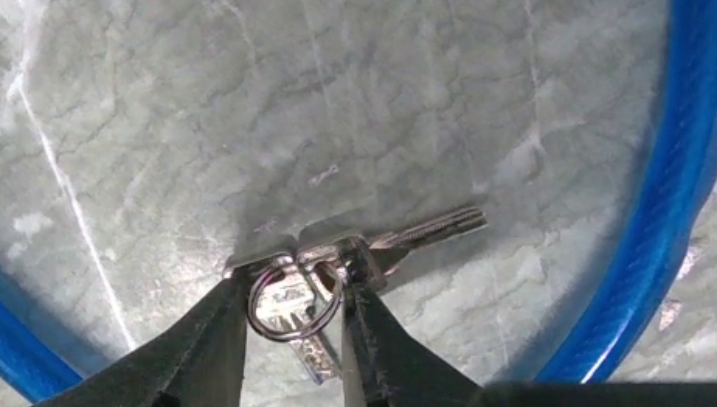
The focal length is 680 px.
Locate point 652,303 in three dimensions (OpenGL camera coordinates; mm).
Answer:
(59, -20, -138)

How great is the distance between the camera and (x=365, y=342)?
10.3 centimetres

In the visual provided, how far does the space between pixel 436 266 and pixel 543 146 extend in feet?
0.11

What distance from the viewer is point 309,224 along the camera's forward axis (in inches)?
5.72

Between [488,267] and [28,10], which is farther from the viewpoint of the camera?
[488,267]

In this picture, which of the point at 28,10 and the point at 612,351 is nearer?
the point at 28,10

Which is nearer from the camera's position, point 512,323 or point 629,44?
point 629,44

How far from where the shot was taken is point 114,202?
0.14m

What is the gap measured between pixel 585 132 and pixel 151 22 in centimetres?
8.6

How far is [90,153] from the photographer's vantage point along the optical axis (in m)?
0.14

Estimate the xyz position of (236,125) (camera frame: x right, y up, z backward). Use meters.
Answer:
(-0.025, 0.016, -0.134)

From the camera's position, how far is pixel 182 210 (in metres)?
0.14

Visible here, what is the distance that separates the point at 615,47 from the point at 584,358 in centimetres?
6.6

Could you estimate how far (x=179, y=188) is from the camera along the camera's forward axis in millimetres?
142

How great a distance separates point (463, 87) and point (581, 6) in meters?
0.03

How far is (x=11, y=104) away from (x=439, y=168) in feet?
0.29

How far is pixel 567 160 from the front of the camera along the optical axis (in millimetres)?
136

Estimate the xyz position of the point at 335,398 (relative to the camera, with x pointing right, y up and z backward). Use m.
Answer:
(-0.006, -0.050, -0.171)

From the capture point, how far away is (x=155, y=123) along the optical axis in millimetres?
134

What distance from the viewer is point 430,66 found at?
0.418ft
